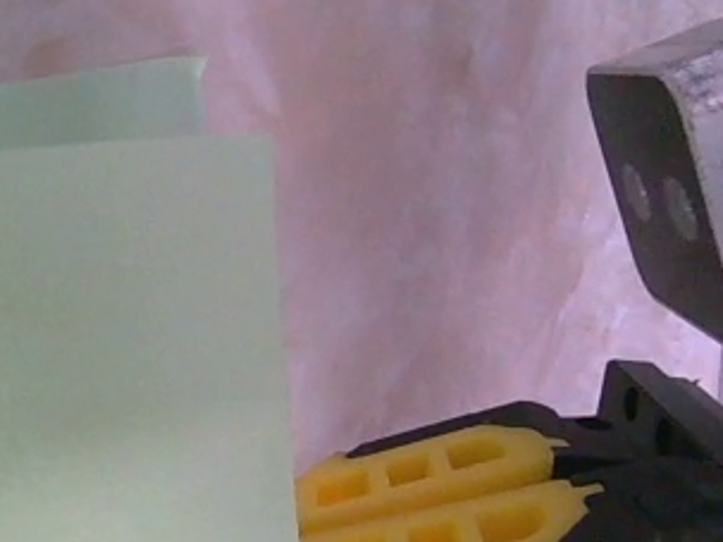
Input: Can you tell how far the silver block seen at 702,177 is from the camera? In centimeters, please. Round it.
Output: approx. 13 cm
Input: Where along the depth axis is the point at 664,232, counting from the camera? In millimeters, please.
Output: approx. 147 mm
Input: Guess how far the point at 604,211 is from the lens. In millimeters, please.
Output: approx. 353 mm
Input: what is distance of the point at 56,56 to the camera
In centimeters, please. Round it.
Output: approx. 12 cm
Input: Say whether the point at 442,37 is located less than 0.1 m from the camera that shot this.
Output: no
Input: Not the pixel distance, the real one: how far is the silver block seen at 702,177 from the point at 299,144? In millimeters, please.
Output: approx. 73 mm
